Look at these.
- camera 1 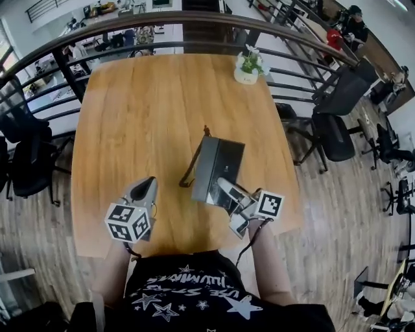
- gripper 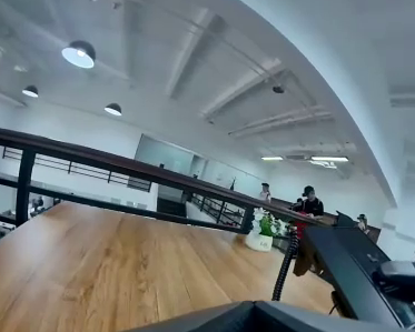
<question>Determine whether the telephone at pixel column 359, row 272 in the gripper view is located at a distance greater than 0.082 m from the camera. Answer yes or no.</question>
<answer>Yes</answer>
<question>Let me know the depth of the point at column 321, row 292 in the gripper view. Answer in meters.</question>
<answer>The distance between the lens and the point at column 321, row 292 in the gripper view is 0.35 m.</answer>
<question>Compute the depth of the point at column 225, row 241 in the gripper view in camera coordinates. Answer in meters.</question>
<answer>The point at column 225, row 241 in the gripper view has a depth from the camera of 0.69 m.</answer>
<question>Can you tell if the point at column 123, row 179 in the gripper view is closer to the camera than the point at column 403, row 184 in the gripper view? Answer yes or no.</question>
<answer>No</answer>
